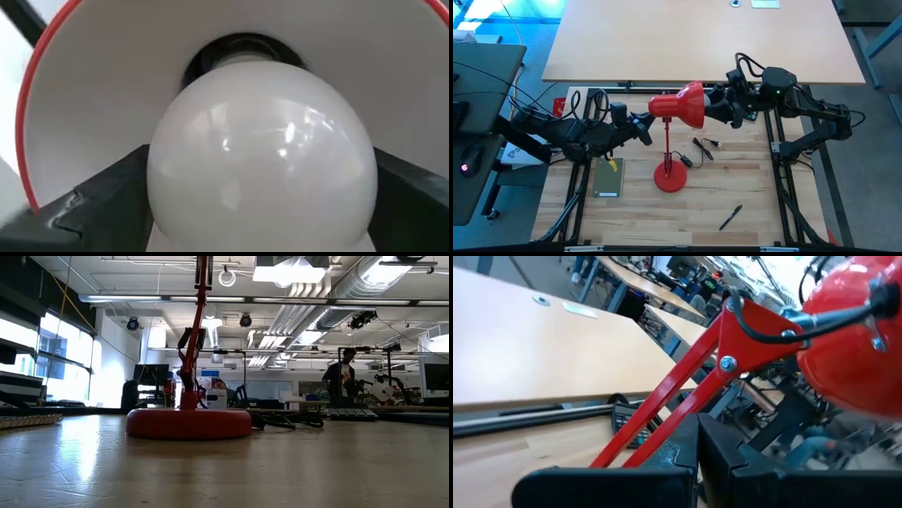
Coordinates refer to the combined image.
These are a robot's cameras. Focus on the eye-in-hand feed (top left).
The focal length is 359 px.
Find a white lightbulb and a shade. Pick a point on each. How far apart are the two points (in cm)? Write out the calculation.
White lightbulb: pixel (261, 173), depth ≈ 7.9 cm
Shade: pixel (84, 41), depth ≈ 11.1 cm
Gap in the image plane ≈ 6.2 cm
Depth gap = 11.1 − 7.9 = 3.2 cm
Distance = √(gap in the image plane² + depth gap²) = √(6.2² + 3.2²) = 7.0 cm
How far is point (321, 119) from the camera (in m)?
0.082
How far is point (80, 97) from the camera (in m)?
0.119
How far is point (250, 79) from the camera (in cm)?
8.7
